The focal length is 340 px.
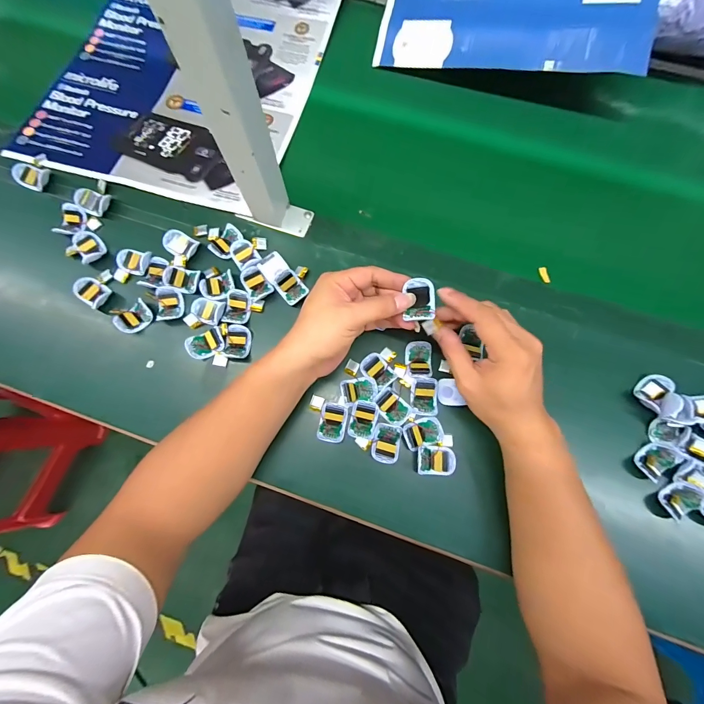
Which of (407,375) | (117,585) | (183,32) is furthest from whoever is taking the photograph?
(407,375)

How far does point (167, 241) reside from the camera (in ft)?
1.405

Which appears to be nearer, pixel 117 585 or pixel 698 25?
pixel 117 585

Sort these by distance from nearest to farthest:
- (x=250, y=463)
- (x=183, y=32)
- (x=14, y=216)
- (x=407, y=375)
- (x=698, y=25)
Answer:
1. (x=183, y=32)
2. (x=250, y=463)
3. (x=407, y=375)
4. (x=698, y=25)
5. (x=14, y=216)

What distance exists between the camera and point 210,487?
0.320 meters

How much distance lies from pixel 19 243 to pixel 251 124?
1.942ft

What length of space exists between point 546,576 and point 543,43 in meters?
0.659

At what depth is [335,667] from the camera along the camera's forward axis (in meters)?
0.322

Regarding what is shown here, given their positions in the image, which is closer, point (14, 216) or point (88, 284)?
point (88, 284)

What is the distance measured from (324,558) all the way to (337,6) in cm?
81.7

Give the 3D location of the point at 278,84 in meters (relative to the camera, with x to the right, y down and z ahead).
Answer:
(-0.111, -0.403, 0.506)

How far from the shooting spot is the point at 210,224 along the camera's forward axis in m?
0.446

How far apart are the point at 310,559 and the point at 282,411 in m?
0.247

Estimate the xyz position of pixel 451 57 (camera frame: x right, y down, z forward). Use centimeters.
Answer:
(14.4, -42.9, 48.8)

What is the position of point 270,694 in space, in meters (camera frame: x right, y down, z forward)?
(-0.062, 0.260, 0.264)

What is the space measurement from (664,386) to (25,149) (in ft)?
2.890

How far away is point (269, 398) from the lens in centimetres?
32.2

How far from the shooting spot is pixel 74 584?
10.05 inches

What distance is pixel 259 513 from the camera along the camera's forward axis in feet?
1.760

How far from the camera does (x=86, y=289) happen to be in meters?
0.426

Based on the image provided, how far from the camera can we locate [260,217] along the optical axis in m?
0.418

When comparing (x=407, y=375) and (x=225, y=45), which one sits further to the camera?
(x=407, y=375)

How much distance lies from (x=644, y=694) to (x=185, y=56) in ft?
1.947
